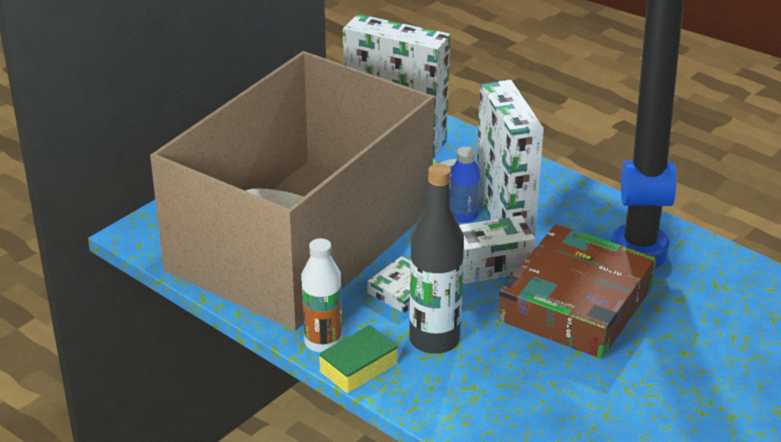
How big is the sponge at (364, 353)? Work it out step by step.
Actual span ≈ 10.4 cm
Opposite edges: (327, 376), (389, 340)
Span in pixels = √((389 - 327)² + (376 - 340)²) = 72 px
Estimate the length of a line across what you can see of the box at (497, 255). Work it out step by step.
Actual span ≈ 9.0 cm
Opposite edges: (492, 220), (501, 277)
Span in pixels = √((501 - 492)² + (277 - 220)²) = 58 px
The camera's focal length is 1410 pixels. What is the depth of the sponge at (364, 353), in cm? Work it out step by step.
Distance = focal length · actual span / span in pixels = 1410 · 10.4 / 72 = 203.7 cm
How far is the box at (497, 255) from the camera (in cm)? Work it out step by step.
Distance = focal length · actual span / span in pixels = 1410 · 9.0 / 58 = 218.8 cm
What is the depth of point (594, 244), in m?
2.197
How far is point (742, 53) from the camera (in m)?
4.401
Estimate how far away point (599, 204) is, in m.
2.386
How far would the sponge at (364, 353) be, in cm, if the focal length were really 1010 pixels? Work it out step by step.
Distance = focal length · actual span / span in pixels = 1010 · 10.4 / 72 = 145.9 cm
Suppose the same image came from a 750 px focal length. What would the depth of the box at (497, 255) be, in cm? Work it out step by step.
Distance = focal length · actual span / span in pixels = 750 · 9.0 / 58 = 116.4 cm
